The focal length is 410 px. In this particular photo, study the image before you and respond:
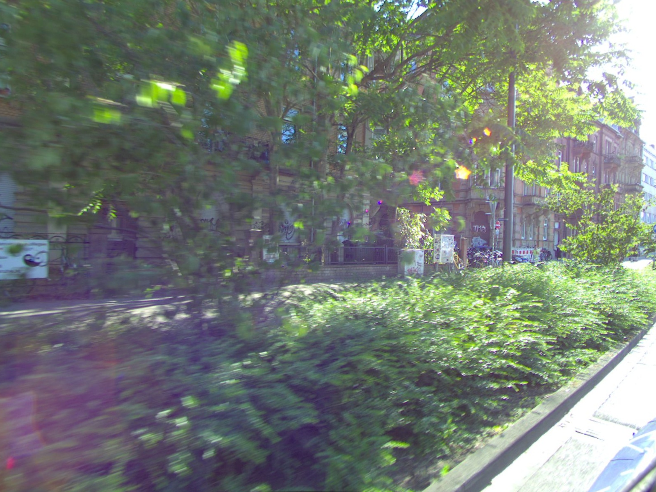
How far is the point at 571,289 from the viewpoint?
694 cm

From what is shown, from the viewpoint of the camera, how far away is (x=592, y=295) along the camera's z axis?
6.73 m

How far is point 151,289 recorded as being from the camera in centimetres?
321

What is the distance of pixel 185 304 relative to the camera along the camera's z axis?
783 centimetres

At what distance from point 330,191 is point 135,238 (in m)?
1.59

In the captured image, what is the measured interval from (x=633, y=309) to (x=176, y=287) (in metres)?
7.20

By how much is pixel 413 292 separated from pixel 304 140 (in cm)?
237

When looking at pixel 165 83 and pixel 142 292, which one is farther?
pixel 142 292

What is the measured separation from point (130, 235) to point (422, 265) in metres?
13.4

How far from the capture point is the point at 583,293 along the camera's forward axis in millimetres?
6557

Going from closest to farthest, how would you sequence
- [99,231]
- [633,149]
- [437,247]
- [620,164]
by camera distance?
[99,231], [437,247], [620,164], [633,149]

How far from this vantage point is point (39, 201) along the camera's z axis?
2639mm

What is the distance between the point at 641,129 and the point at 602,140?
20840 millimetres

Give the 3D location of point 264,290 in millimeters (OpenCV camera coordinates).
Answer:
(-1563, 1049, 9968)

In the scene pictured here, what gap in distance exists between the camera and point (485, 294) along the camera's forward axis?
16.5 feet

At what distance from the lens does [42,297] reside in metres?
7.47

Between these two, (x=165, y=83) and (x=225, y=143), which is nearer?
(x=165, y=83)

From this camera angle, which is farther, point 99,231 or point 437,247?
point 437,247

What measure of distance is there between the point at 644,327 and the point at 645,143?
74.3 m

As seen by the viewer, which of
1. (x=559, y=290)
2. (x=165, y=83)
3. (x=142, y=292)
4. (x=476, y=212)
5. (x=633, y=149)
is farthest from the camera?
(x=633, y=149)

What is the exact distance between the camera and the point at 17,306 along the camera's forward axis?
680cm

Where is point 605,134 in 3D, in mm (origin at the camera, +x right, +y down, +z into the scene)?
(33266, -12924, 50284)

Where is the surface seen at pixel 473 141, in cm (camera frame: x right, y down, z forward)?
(111, -77, 317)
